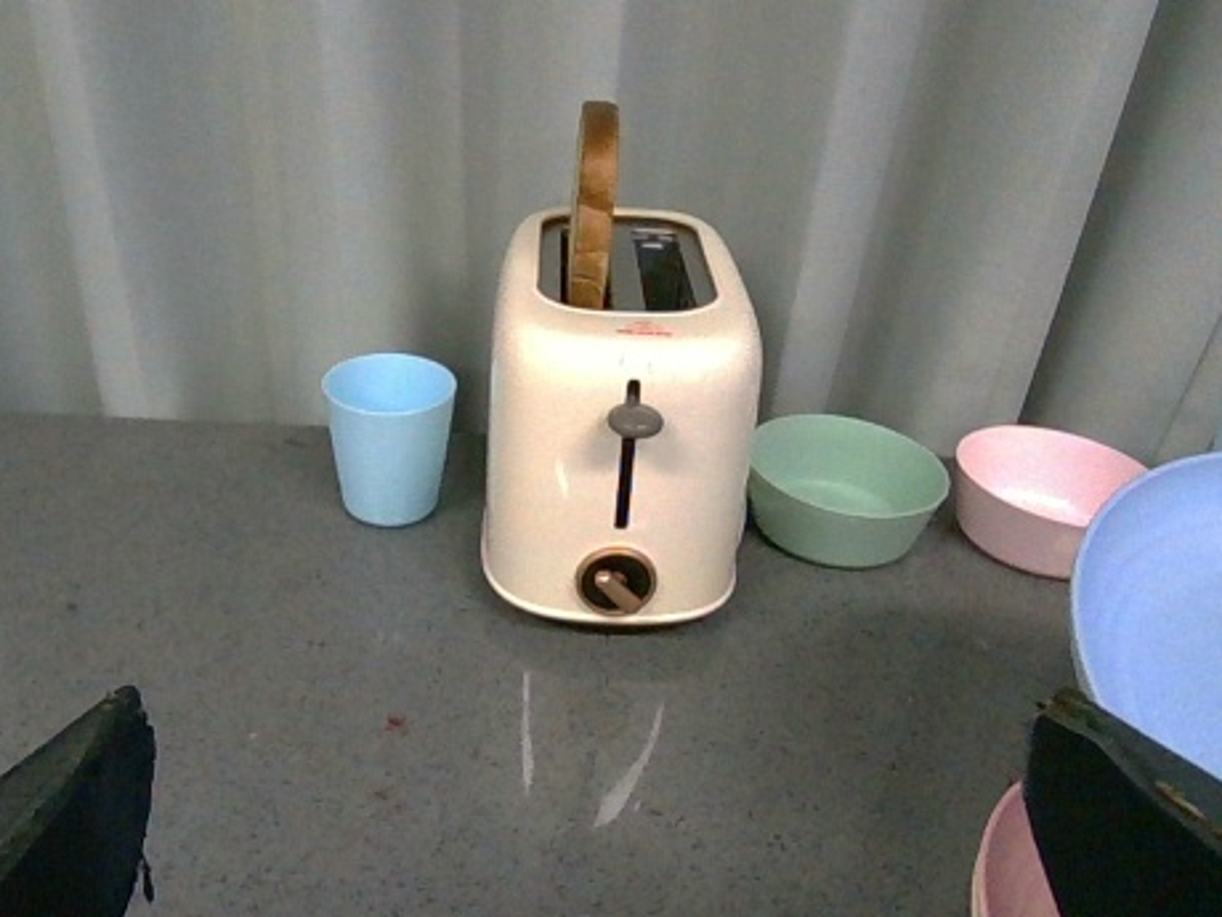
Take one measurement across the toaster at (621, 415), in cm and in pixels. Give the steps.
Actual span ≈ 12.5 cm
Edge pixels: (490, 405), (752, 426)
Span in pixels = √((752 − 490)² + (426 − 405)²) = 263 px
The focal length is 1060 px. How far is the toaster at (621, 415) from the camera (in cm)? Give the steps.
Distance from the camera = focal length × actual span / span in pixels = 1060 × 12.5 / 263 = 50.4 cm
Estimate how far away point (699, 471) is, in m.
0.50
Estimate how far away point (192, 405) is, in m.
0.76
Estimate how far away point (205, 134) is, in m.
0.66
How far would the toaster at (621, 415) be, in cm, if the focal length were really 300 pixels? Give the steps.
Distance from the camera = focal length × actual span / span in pixels = 300 × 12.5 / 263 = 14.3 cm
